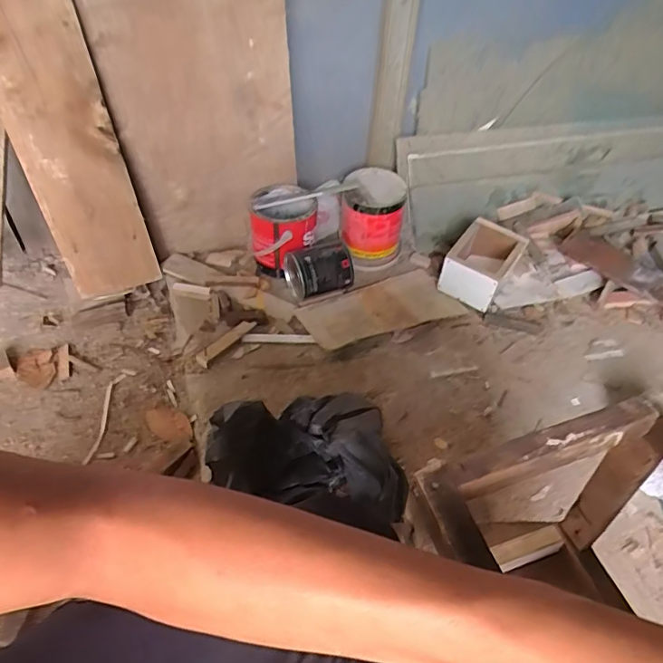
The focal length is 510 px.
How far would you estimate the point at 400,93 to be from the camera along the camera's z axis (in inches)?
47.99

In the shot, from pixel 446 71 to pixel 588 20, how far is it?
37.9 cm

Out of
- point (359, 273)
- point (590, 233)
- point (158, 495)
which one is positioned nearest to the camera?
point (158, 495)

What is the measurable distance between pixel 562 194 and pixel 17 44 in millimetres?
1241

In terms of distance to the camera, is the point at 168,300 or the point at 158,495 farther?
the point at 168,300

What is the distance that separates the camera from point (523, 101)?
1.297 metres

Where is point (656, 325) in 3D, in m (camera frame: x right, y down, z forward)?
(0.713, -0.013, 1.110)

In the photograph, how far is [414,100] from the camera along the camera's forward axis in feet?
4.089

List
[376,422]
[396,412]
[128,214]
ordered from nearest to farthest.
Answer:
1. [376,422]
2. [396,412]
3. [128,214]

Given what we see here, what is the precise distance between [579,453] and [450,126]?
1106 mm

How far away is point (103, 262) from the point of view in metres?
1.084

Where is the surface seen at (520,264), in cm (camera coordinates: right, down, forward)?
(45.7, -16.3, 122.4)

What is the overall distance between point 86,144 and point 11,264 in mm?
423

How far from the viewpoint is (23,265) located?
3.980ft

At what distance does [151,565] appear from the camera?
250 millimetres

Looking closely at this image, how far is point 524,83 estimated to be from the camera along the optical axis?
1282 mm

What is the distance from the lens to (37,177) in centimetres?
96.9

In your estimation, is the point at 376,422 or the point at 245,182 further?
the point at 245,182

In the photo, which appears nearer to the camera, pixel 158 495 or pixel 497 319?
pixel 158 495

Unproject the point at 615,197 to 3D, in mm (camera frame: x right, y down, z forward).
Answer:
(788, -371, 1403)

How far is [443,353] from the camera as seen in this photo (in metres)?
1.036

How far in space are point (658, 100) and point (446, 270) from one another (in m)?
0.883

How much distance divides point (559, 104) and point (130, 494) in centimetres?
143.9
